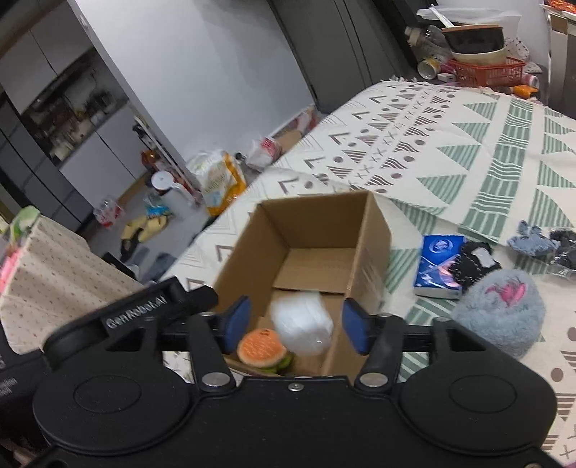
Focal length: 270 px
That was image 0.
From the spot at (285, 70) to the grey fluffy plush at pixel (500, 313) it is 1650mm.
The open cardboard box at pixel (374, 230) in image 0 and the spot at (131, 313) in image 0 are 221mm apart.
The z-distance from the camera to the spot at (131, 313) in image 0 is 107mm.
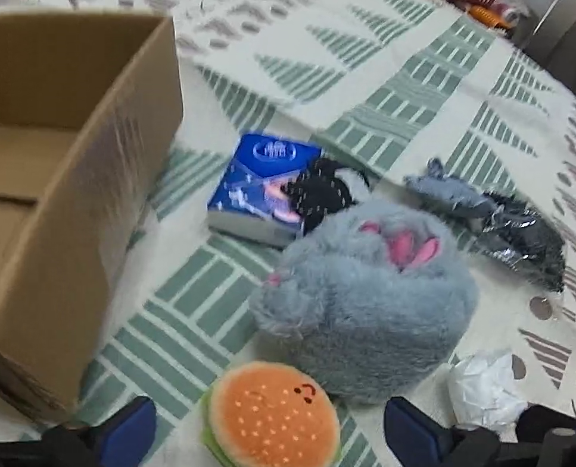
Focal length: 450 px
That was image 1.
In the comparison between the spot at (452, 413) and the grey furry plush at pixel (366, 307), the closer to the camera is the grey furry plush at pixel (366, 307).
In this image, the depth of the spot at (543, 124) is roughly 393mm.
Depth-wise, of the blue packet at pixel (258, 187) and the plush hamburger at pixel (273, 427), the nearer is the plush hamburger.
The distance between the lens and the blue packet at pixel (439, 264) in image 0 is 254mm.
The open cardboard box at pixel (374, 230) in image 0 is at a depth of 257mm.
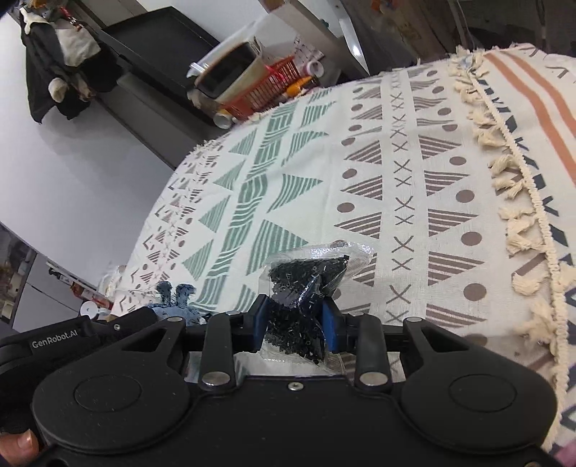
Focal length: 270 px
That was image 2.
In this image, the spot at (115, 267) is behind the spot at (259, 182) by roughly 772mm.
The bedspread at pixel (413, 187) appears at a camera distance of 242mm.
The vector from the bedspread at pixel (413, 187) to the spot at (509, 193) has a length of 97mm.
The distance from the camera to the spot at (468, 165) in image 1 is 319mm.
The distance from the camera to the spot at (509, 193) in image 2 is 174mm.
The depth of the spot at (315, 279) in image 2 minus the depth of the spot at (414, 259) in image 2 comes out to -72mm.
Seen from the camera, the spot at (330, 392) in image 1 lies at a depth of 201mm.
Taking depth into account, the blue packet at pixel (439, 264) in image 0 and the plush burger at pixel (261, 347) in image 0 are 210mm apart.
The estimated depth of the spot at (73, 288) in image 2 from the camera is 1734mm.
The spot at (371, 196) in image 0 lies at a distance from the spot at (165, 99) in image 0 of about 1237mm.
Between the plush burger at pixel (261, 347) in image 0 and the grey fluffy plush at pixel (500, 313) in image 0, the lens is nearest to the grey fluffy plush.
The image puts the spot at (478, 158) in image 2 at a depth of 212mm.
